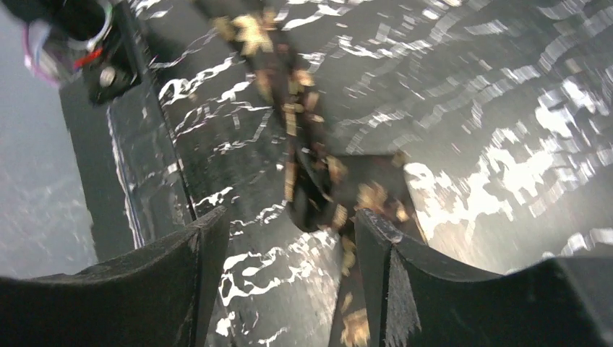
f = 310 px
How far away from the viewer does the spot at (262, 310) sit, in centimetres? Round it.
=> 28cm
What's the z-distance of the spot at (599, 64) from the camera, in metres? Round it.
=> 0.24m
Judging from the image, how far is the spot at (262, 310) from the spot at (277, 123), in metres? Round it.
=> 0.17m
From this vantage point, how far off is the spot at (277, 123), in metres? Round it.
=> 0.30m
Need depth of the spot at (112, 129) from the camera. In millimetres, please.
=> 357mm
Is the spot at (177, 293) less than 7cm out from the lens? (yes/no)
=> no
